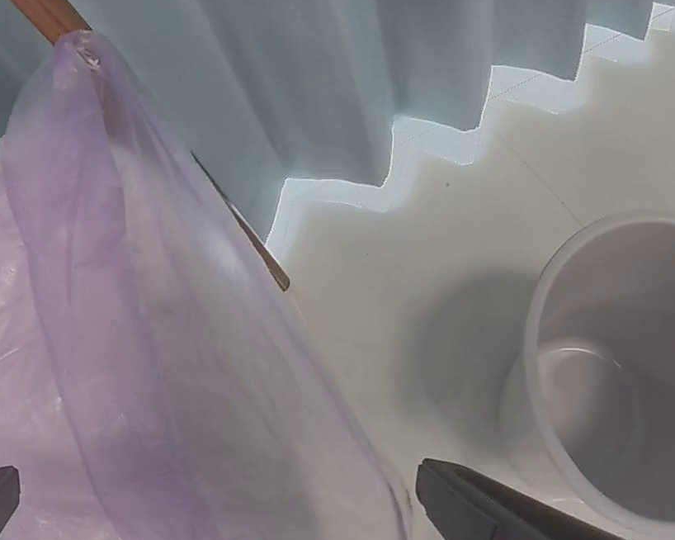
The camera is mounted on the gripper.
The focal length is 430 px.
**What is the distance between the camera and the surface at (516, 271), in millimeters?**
Approx. 559mm.

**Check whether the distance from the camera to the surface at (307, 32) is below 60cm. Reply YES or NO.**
YES.

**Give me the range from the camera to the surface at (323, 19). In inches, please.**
Approx. 15.0in.

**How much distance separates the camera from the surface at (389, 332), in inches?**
Approx. 21.9in.

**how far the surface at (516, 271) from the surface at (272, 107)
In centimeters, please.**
Approx. 37.2cm.

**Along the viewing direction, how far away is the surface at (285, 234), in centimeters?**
Approx. 65.1cm.

